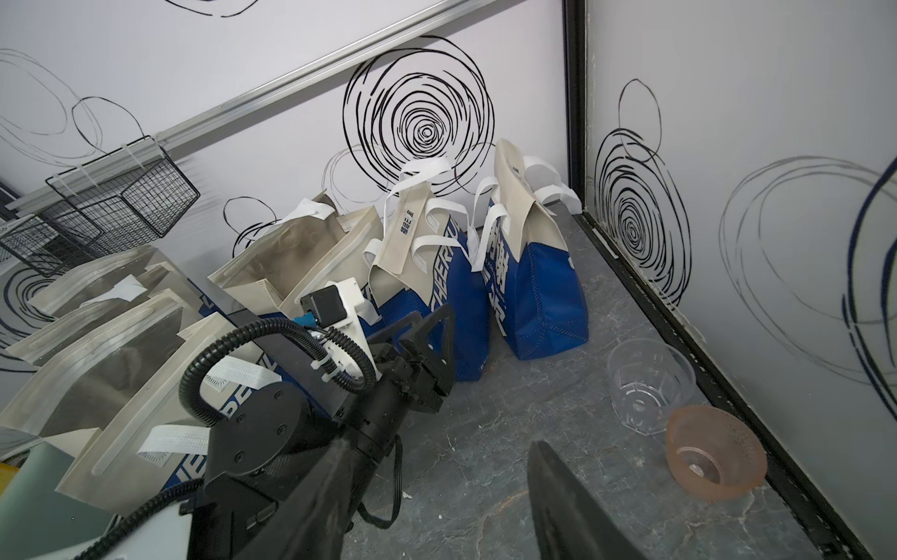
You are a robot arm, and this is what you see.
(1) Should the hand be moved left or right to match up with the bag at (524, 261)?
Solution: Right.
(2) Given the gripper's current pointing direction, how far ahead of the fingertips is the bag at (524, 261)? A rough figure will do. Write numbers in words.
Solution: Thirty centimetres.
